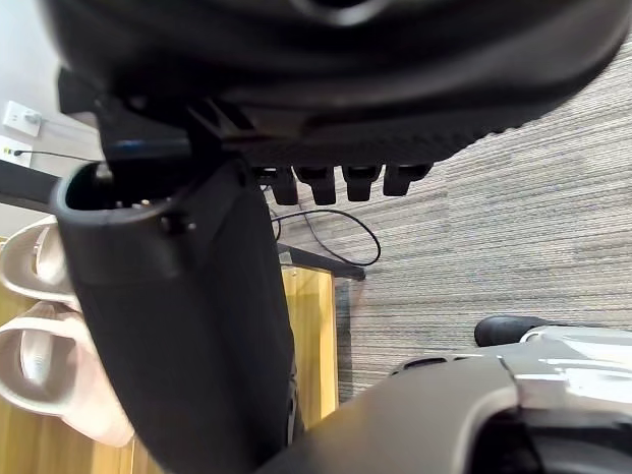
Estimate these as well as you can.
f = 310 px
Prompt: Please tell me the depth of the point at (289, 92) as seen from the camera. Roughly is fine.
Response: 47 millimeters

Prompt: Verify: the point at (377, 428) has smaller depth from the camera than the point at (61, 232).
Response: no

Prompt: camera to the point at (397, 285) distance pls
Roughly is fine.
Response: 606 millimeters

Prompt: the depth at the point at (493, 305)? Roughly is fine.
Response: 505 millimeters

Prompt: Range to the point at (178, 144)? Roughly is fine.
Response: 55 millimeters

